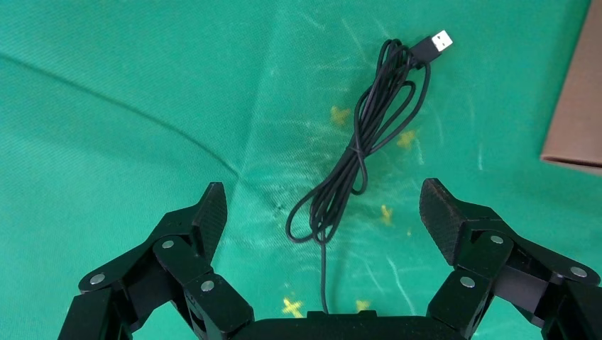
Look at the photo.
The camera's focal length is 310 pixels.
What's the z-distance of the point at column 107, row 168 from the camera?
About 18 cm
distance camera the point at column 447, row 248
About 12 cm
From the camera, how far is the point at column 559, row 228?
About 28 cm
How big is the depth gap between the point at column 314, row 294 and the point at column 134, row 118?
About 5 cm
